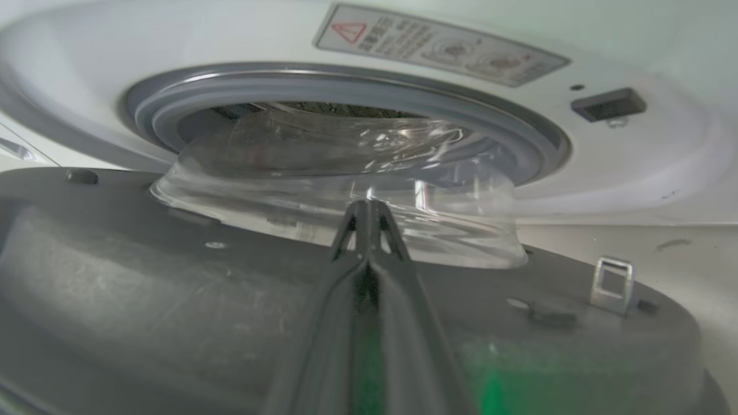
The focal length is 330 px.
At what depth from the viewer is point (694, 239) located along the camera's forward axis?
467 mm

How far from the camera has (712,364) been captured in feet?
1.43

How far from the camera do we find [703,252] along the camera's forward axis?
1.507 feet

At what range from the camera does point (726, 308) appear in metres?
0.43

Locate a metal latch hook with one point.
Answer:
(610, 281)

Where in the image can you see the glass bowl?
[257,175]

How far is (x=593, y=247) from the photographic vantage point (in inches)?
21.71

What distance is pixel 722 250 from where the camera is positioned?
44.3cm
